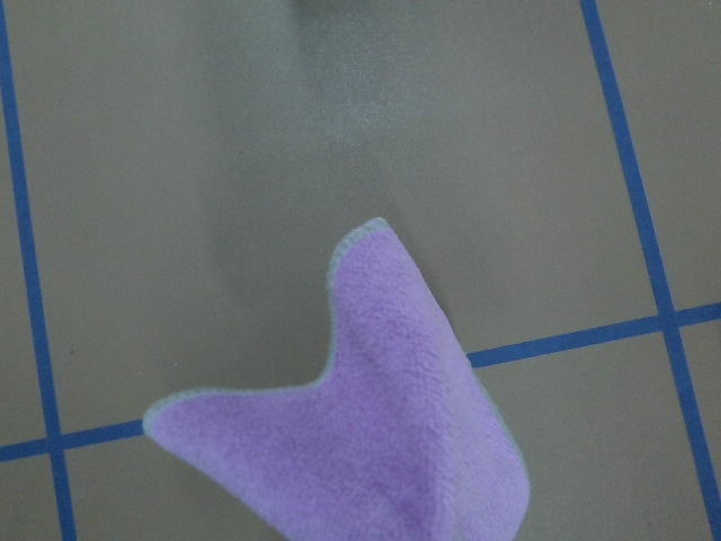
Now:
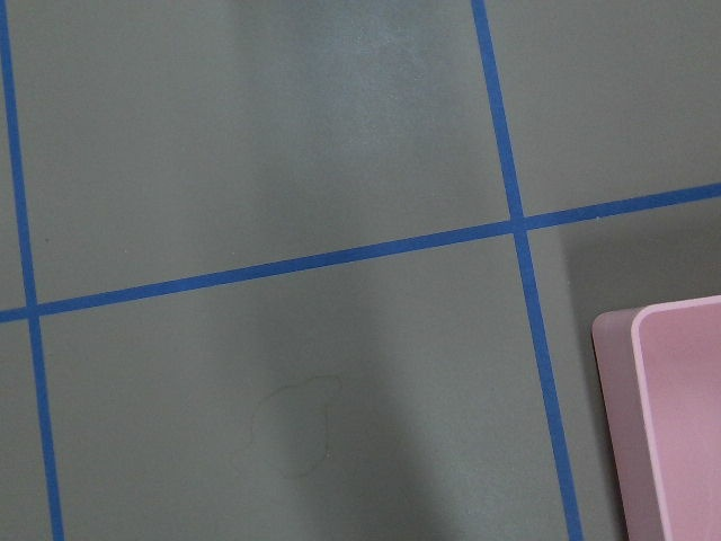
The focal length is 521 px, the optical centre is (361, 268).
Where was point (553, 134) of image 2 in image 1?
[703, 211]
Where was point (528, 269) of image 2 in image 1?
[684, 375]
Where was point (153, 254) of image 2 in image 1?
[212, 367]
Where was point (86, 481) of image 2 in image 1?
out of view
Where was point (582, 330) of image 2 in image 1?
out of view
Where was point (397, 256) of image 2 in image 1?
[521, 362]
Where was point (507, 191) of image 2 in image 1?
[652, 279]
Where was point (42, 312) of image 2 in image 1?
[66, 445]
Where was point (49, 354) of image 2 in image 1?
[79, 498]
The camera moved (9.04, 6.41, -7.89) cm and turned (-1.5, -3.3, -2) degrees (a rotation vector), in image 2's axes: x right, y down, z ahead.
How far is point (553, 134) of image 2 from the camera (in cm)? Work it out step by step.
In image 1: (703, 211)
Lens distortion: small
With the camera's turn undone = (703, 211) rotated by (1.5, 3.3, 2) degrees = (751, 208)
Parallax in x = 751 - 553 = 198 px
Pixels from centre = 751 - 361 = 390 px
Depth = (focal length * move right - pixels from centre * move ahead) / parallax = (521 * 9.04 - 390 * (-7.89)) / 198 = (4709.84 - (-3077.1)) / 198 = 7786.94 / 198 = 39.3 cm
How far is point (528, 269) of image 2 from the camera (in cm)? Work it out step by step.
In image 1: (684, 375)
Lens distortion: small
With the camera's turn undone = (684, 375) rotated by (1.5, 3.3, 2) degrees = (721, 377)
Parallax in x = 721 - 528 = 193 px
Pixels from centre = 721 - 361 = 360 px
Depth = (focal length * move right - pixels from centre * move ahead) / parallax = (521 * 9.04 - 360 * (-7.89)) / 193 = (4709.84 - (-2840.4)) / 193 = 7550.24 / 193 = 39.1 cm
